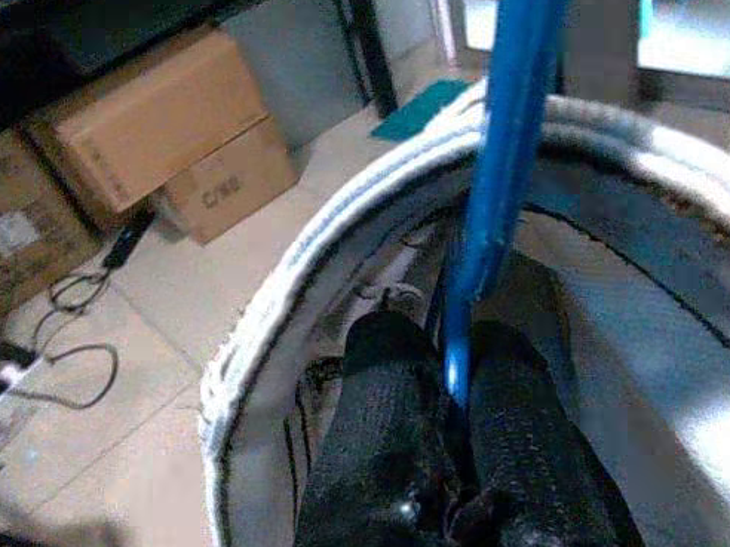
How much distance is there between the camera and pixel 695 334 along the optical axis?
8.7cm

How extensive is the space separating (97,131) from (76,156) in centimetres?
7.2

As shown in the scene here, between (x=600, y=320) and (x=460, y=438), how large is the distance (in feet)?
0.134

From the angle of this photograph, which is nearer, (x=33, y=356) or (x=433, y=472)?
(x=433, y=472)

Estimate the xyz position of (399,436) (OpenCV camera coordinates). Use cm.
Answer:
(0.4, 1.8, 6.5)

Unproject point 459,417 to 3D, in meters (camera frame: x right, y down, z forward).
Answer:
(0.012, 0.017, 0.072)

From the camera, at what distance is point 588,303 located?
0.323 feet

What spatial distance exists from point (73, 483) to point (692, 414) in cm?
119.4

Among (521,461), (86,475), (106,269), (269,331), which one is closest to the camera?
(521,461)

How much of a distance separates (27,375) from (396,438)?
1.436 metres

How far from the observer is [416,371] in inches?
2.90

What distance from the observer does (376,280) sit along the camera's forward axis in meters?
0.097

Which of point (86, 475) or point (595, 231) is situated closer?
point (595, 231)

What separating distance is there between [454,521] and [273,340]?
0.131 feet

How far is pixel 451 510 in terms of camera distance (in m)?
0.060

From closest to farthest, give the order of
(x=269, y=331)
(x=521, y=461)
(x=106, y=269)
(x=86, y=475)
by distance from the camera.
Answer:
(x=521, y=461), (x=269, y=331), (x=86, y=475), (x=106, y=269)

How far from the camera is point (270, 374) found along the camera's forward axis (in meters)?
0.092

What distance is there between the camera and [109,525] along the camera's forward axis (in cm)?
100.5

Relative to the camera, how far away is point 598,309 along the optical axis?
0.318 feet

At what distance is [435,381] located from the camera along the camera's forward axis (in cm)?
7.2

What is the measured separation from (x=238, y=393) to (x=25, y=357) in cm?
140.6

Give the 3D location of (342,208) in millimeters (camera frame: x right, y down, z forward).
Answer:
(-3, -9, 83)
